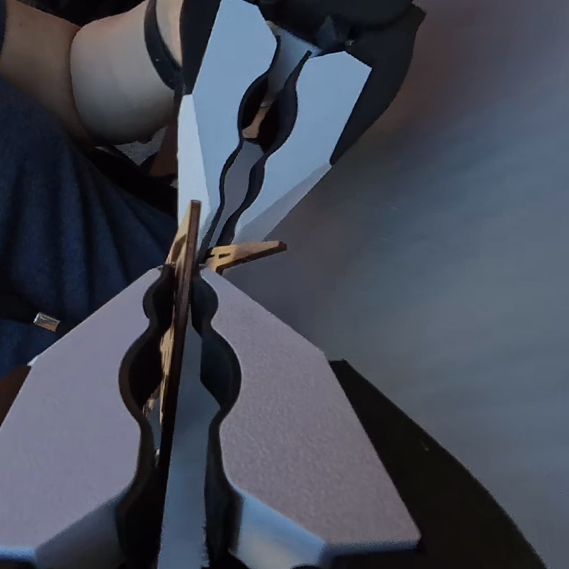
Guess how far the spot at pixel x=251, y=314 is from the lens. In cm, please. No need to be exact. About 11 centimetres.
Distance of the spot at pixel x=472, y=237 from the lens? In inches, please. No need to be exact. Estimated at 9 inches.
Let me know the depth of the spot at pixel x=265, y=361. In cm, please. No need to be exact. That's 10 centimetres.
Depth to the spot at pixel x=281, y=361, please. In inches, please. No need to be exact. 4 inches, roughly.
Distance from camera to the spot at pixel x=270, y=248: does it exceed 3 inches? yes
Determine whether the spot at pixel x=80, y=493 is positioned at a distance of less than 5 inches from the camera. yes
